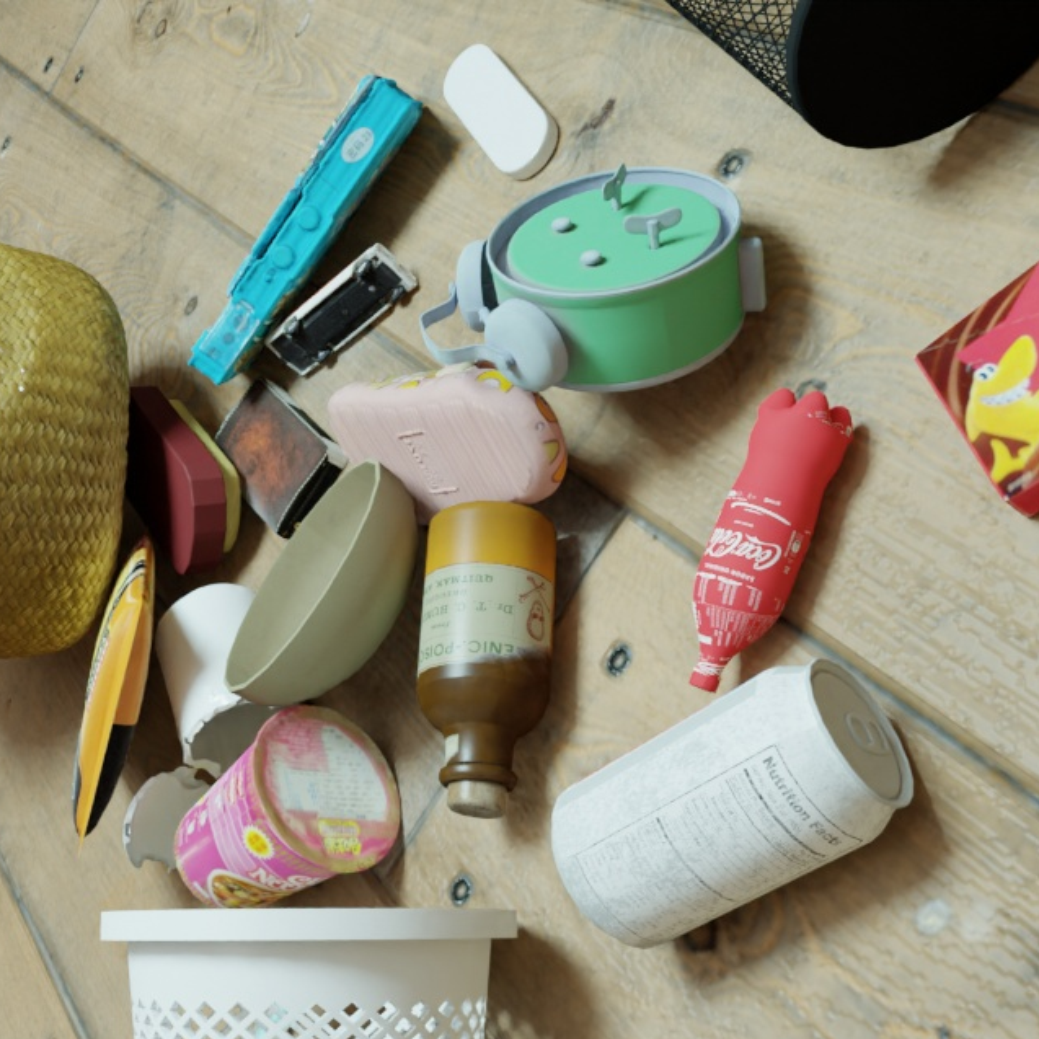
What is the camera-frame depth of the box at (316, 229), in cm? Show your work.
Opposite edges: (398, 86), (207, 378)
Real span parallel to the image plane ≈ 23.7 cm
Apparent span = √((398 - 207)² + (378 - 86)²) = 349 px
Focal length ≈ 1500 px
Depth = focal length × real span / apparent span = 1500 × 23.7 / 349 = 101.9 cm
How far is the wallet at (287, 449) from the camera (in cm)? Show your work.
Opposite edges: (229, 412), (317, 502)
Real span parallel to the image plane ≈ 8.4 cm
Apparent span = √((317 - 229)² + (502 - 412)²) = 126 px
Depth = focal length × real span / apparent span = 1500 × 8.4 / 126 = 100.0 cm
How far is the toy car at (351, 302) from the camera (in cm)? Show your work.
Opposite edges: (280, 361), (400, 263)
Real span parallel to the image plane ≈ 10.3 cm
Apparent span = √((400 - 280)² + (361 - 263)²) = 155 px
Depth = focal length × real span / apparent span = 1500 × 10.3 / 155 = 99.7 cm
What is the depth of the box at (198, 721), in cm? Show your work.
Opposite edges: (222, 583), (173, 868)
Real span parallel to the image plane ≈ 17.9 cm
Apparent span = √((222 - 173)² + (868 - 583)²) = 289 px
Depth = focal length × real span / apparent span = 1500 × 17.9 / 289 = 92.9 cm
